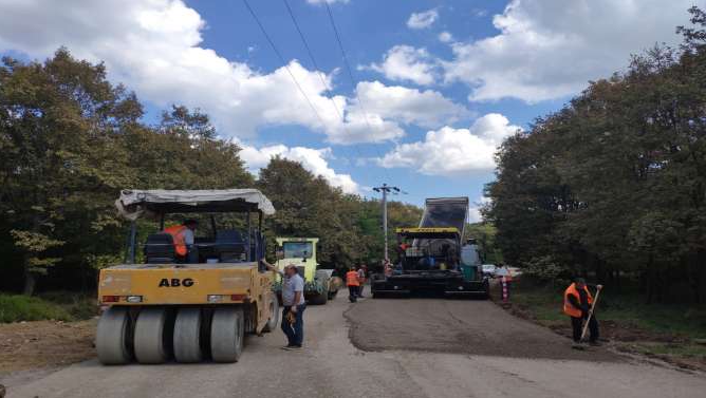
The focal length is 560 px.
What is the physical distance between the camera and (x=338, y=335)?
11.4m

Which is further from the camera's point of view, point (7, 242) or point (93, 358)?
point (7, 242)

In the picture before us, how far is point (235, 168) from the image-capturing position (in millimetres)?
33676

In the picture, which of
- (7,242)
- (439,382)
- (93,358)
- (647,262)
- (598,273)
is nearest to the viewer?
(439,382)

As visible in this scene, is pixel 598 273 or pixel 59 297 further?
pixel 598 273

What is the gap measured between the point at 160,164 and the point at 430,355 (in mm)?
17639

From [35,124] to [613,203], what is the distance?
1767 cm

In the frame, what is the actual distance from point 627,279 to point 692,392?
24137 mm

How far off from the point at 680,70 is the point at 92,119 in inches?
739

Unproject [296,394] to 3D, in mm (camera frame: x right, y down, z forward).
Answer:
(-637, 2200, 6348)

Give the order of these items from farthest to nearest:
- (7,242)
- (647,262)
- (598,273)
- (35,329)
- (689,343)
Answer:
(598,273) > (7,242) > (647,262) > (35,329) > (689,343)

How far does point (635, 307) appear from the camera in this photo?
694 inches

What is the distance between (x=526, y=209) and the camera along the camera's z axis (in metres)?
28.2

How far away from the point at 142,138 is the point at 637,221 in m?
17.1

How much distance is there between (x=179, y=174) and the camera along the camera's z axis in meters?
26.6

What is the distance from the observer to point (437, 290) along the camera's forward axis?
22269 millimetres

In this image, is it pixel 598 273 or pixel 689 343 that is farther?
pixel 598 273

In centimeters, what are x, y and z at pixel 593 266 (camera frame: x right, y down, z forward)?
(1139, 320, 2675)

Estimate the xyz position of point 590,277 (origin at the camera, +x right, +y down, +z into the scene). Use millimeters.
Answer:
(13041, 4301, 31052)

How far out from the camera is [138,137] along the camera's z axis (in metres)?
21.4

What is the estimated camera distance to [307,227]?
129 feet

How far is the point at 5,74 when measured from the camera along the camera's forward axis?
1836 cm

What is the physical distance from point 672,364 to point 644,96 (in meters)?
8.36
